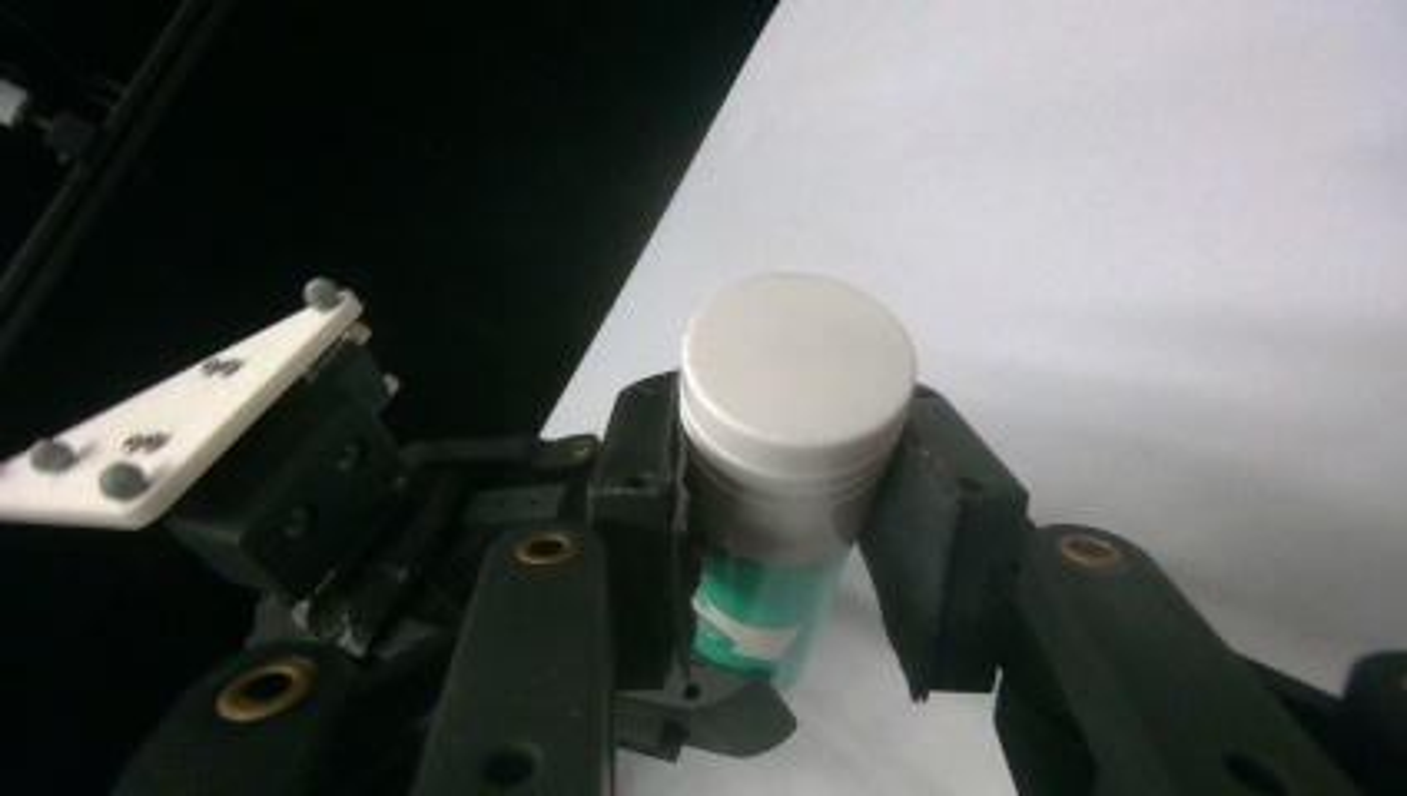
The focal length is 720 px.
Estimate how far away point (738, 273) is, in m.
0.38
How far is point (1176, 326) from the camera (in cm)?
19.5
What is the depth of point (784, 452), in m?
0.08
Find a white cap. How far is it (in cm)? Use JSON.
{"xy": [798, 349], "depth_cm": 8.9}
